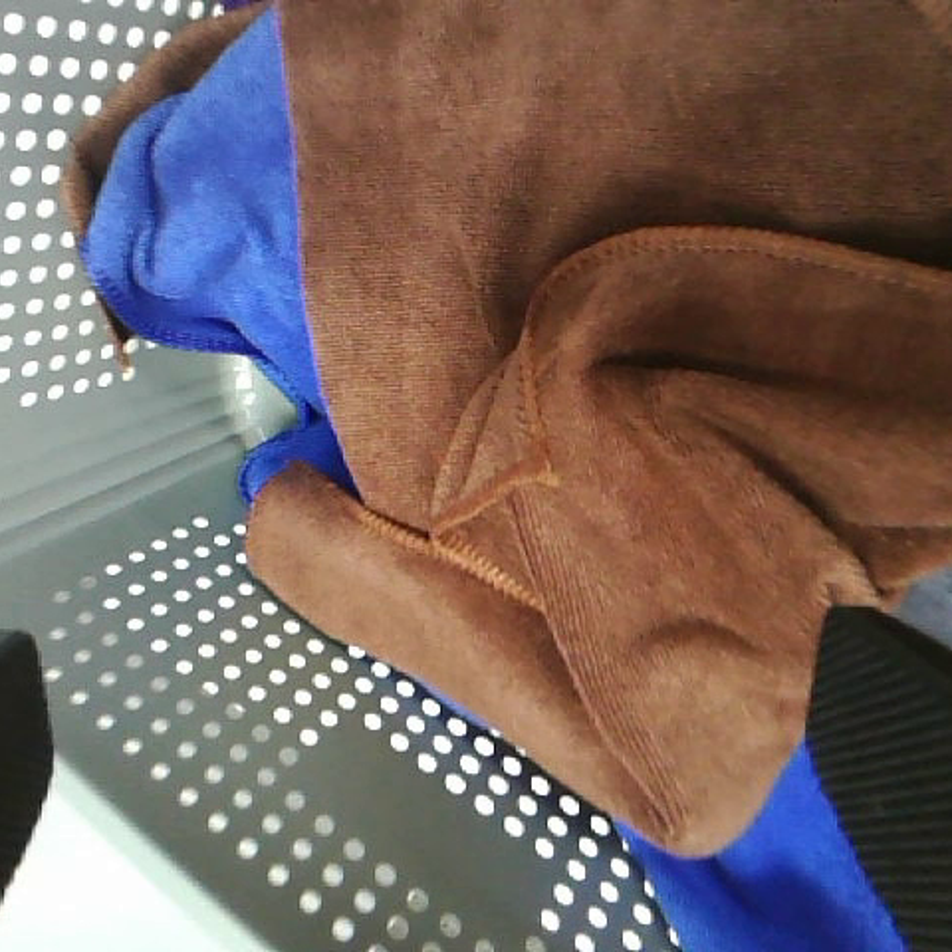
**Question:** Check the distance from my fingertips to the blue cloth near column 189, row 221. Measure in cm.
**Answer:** 20.4

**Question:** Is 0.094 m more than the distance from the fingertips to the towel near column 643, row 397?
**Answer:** No.

